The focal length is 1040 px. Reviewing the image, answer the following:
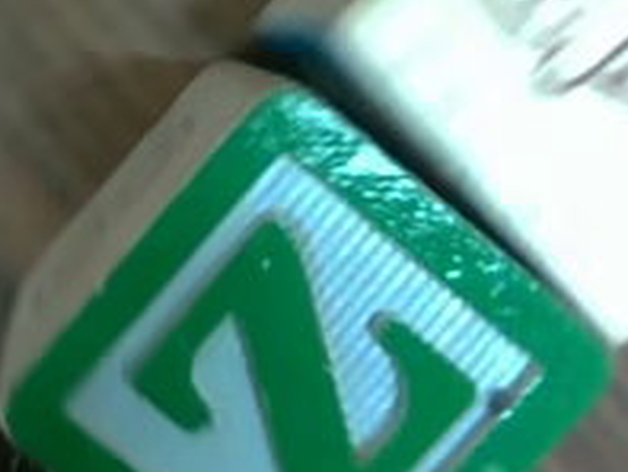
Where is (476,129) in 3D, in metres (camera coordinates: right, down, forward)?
(0.010, -0.007, 0.070)

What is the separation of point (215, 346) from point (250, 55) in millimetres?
32

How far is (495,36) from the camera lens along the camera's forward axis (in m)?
0.07

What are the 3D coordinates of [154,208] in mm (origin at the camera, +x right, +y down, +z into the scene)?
(-11, -2, 69)

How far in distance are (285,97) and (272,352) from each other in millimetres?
17

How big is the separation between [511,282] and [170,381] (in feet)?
0.07

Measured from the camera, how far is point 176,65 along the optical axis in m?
0.10

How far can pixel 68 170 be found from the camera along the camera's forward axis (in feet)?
0.31

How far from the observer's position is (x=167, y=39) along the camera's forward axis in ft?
0.31

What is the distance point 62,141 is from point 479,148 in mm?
41

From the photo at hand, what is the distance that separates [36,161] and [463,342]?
0.04 metres

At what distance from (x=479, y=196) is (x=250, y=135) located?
1.5cm

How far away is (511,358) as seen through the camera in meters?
0.07

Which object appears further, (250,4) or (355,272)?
(250,4)

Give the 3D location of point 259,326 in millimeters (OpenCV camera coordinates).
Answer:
(-4, 6, 69)

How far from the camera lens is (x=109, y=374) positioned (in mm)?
68

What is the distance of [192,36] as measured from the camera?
0.10 m

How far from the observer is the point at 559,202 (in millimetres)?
72

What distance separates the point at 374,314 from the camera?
70 mm
